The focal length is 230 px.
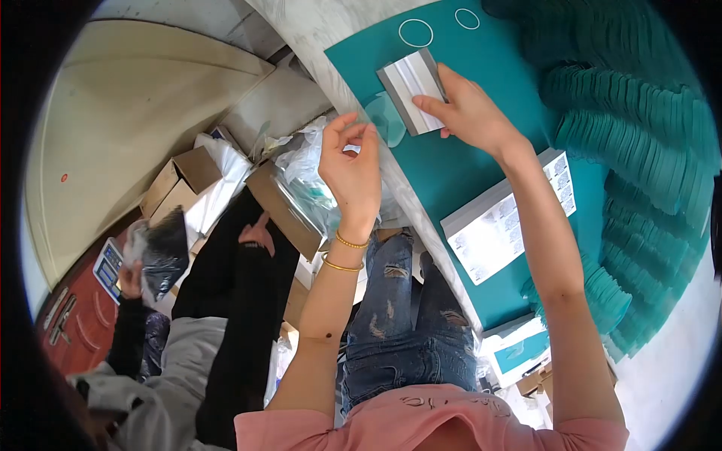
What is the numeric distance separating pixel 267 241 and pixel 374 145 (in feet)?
1.198

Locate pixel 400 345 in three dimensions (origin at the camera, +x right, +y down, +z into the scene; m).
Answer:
(0.054, 0.256, 0.459)

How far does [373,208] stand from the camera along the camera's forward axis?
0.263m

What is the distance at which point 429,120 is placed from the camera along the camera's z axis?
0.262 meters

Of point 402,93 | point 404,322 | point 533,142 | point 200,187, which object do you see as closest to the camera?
point 402,93

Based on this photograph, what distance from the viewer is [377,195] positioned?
26.3 centimetres

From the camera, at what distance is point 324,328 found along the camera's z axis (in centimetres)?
29.7

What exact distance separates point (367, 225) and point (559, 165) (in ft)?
1.069

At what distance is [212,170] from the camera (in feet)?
2.631

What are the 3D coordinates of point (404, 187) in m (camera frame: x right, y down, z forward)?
(0.041, -0.059, 0.334)

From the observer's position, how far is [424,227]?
0.371 metres

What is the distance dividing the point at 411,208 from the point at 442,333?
0.383 metres

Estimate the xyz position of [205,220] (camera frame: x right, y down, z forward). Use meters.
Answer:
(-0.860, -0.039, 0.946)

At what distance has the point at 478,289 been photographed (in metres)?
0.457

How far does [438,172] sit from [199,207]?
1162 mm

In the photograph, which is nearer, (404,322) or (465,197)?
(465,197)

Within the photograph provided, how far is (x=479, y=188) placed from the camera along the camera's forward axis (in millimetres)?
341

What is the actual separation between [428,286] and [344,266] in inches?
23.36

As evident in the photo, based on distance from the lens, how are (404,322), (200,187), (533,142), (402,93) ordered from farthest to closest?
(200,187), (404,322), (533,142), (402,93)

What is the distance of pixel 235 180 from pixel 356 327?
2.742ft

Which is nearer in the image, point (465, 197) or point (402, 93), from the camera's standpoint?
point (402, 93)

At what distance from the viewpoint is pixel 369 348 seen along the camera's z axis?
1.491 feet
